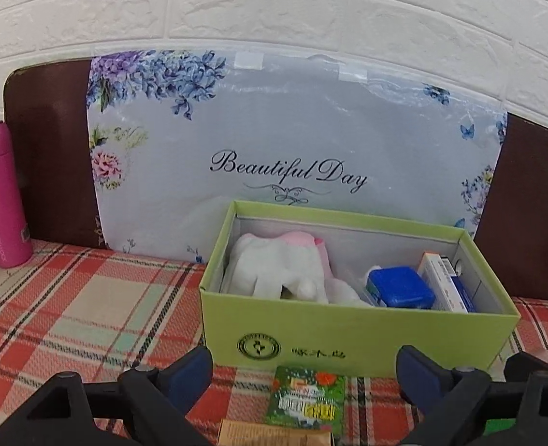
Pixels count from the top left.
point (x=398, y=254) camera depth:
40.6 cm
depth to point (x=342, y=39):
34.7 cm
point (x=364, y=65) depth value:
35.4 cm
